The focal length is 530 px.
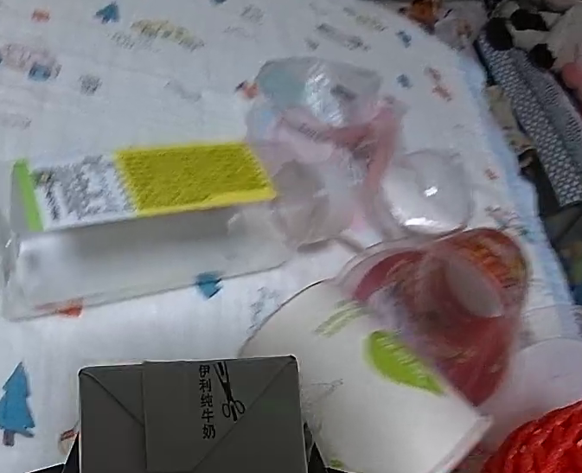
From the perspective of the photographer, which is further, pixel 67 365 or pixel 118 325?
pixel 118 325

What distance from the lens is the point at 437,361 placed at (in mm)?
199

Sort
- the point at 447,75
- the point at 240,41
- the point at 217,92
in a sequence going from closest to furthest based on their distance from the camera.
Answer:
the point at 217,92
the point at 240,41
the point at 447,75

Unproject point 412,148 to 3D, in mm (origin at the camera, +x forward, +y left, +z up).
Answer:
(403, -95, 69)

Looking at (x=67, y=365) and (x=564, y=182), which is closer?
(x=67, y=365)

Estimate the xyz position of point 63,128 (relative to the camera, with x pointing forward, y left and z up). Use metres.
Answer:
(0.263, 0.119, 0.060)

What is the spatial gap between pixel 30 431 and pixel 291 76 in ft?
0.768

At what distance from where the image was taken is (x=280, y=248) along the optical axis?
10.95 inches

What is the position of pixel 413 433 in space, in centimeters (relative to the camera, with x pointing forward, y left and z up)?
(16.6, -4.3, -6.4)

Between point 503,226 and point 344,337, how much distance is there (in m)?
0.263

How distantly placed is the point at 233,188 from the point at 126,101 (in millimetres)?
127

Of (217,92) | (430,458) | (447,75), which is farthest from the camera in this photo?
(447,75)

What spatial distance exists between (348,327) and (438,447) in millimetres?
54

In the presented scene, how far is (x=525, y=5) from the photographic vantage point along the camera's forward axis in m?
1.251

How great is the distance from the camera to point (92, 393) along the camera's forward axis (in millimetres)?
88

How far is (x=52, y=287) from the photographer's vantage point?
207mm

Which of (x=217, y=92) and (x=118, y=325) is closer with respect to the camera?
(x=118, y=325)

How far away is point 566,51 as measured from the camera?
114.0 centimetres

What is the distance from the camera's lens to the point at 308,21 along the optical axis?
0.464m

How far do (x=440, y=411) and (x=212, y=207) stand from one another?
112 mm

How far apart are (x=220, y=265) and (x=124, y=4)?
235mm

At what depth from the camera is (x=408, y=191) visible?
0.302m

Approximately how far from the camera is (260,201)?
0.704ft
